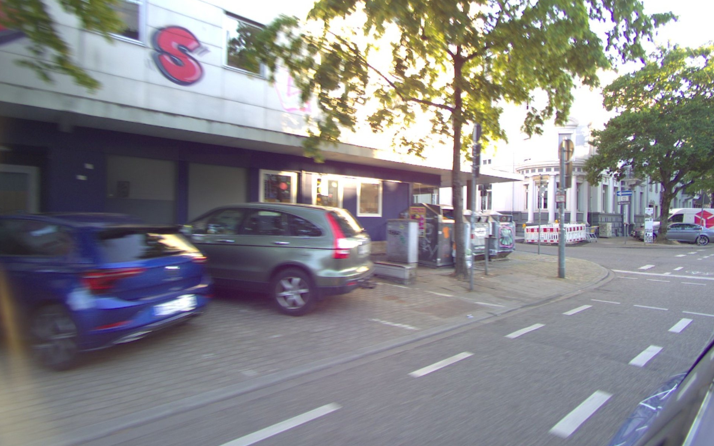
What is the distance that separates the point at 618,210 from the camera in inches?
1282

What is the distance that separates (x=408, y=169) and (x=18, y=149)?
11.6 metres

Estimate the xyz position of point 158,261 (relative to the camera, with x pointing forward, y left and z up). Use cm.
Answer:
(396, 213, -40)

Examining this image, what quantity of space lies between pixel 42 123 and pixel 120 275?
611cm

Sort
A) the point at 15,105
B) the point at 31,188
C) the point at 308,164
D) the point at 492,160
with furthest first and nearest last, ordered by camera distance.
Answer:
the point at 492,160, the point at 308,164, the point at 31,188, the point at 15,105

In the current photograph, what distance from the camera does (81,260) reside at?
3.58 m

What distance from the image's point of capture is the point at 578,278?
9.69m

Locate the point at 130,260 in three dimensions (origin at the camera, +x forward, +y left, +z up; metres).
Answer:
(3.74, 2.29, -0.37)

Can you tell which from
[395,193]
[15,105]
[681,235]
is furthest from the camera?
[681,235]

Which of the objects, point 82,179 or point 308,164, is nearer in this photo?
point 82,179

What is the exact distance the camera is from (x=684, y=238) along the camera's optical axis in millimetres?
24902

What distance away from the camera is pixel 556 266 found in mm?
11312

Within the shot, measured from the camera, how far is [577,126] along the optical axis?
2695 centimetres

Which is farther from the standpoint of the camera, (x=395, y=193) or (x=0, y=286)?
(x=395, y=193)

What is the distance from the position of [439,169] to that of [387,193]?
8.50ft

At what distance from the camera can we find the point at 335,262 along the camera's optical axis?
18.0 feet

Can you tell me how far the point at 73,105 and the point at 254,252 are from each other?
4359mm

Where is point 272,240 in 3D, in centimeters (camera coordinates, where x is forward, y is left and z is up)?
(573, 130, -26)

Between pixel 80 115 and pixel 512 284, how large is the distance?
375 inches

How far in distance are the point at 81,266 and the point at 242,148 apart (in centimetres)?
717

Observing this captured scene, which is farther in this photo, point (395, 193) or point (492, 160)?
point (492, 160)

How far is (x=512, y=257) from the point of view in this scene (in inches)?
512

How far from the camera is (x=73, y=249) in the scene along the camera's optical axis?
363 cm
